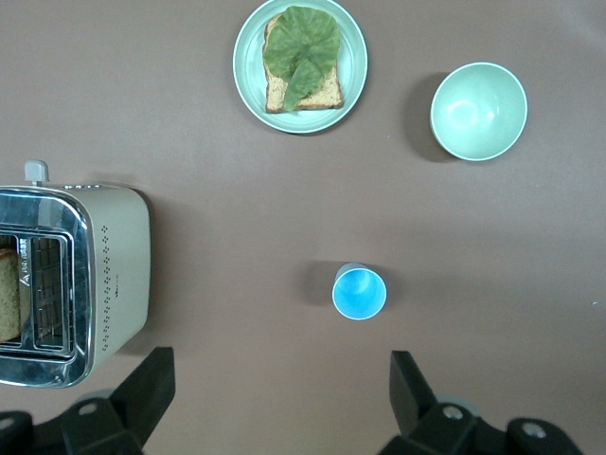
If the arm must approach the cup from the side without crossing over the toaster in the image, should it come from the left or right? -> right
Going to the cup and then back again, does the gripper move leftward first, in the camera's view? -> no
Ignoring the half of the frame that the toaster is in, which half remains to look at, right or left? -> right
